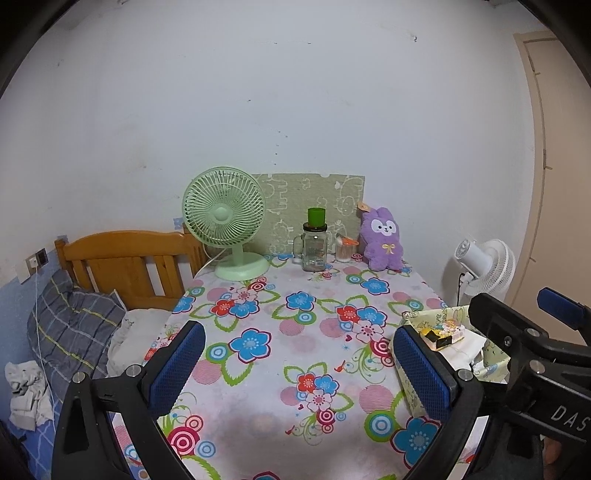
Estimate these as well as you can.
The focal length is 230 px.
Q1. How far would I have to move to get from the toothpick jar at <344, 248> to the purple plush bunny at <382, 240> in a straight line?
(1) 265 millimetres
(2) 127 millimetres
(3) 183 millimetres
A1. 2

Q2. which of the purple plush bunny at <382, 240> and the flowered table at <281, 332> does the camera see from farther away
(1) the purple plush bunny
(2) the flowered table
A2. 1

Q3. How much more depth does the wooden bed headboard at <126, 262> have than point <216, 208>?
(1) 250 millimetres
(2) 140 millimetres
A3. 1

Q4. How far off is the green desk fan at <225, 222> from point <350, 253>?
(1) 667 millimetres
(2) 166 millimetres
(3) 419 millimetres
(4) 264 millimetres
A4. 3

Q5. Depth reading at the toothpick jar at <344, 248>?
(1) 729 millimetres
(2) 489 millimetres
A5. 1

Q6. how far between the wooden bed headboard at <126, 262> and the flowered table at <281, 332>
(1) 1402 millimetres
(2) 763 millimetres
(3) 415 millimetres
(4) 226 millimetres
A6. 2

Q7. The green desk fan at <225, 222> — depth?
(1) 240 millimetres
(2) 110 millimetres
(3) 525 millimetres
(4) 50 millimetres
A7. 3

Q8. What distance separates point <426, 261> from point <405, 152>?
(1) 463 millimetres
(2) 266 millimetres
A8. 1

